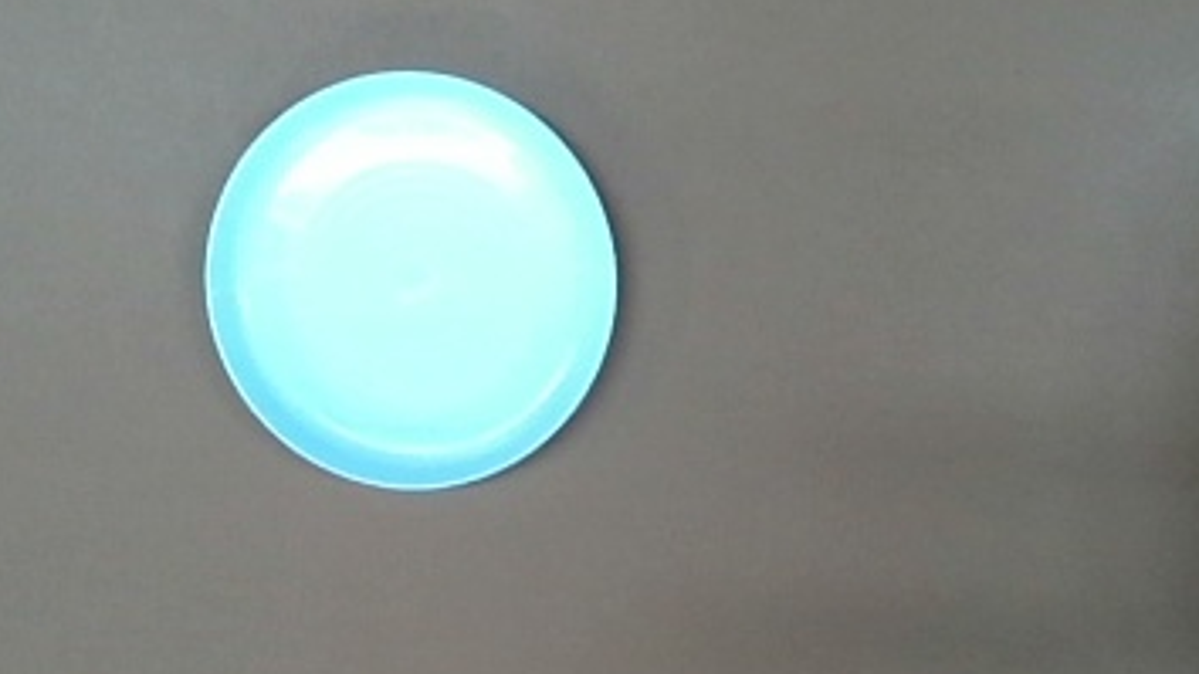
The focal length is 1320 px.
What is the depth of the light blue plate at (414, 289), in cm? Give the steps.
Physical size ≈ 18.6 cm
Edge pixels: (411, 72), (411, 489)
Size in pixels = 489 - 72 = 417 px
Depth = focal length × physical size / size in pixels = 1320 × 18.6 / 417 = 58.9 cm
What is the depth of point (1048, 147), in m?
0.583
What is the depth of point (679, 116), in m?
0.588
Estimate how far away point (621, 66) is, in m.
0.585
